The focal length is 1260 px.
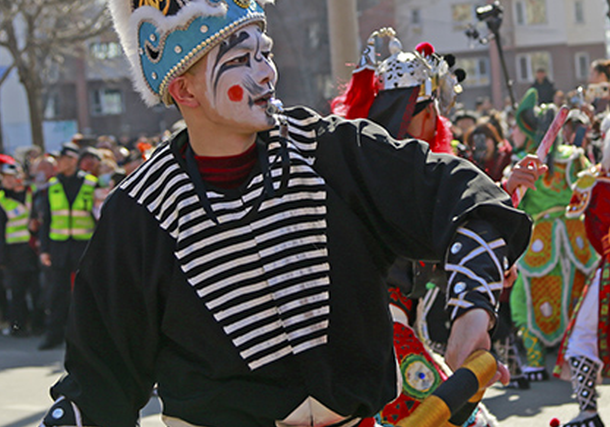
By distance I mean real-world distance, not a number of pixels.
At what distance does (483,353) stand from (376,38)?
2911mm

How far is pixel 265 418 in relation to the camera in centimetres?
289

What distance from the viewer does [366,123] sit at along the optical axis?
123 inches

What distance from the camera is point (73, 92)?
51.9 m

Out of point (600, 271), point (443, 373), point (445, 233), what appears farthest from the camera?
point (600, 271)

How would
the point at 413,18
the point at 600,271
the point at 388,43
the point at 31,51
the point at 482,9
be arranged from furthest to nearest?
the point at 413,18, the point at 31,51, the point at 482,9, the point at 600,271, the point at 388,43

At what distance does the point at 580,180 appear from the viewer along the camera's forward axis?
326 inches

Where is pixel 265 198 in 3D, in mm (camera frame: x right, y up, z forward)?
(-91, 36, 2910)

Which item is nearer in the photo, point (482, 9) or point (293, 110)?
point (293, 110)

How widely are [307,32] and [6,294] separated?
32628mm

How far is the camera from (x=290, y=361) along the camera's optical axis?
2.88 m

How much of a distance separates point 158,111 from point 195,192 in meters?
48.4

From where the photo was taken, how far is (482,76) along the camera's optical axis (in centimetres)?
5191

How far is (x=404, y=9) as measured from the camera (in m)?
50.6

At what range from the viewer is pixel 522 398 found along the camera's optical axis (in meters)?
9.06

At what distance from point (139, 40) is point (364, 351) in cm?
92

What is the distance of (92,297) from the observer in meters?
3.03

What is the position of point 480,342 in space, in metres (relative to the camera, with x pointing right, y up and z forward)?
(0.34, -0.25, 2.51)

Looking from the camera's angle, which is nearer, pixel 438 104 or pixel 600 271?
pixel 438 104

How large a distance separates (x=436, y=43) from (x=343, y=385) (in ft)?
159

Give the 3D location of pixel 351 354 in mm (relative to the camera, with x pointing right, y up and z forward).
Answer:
(106, -322, 2910)

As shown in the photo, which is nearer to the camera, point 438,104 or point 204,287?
point 204,287

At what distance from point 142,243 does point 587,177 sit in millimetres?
5710
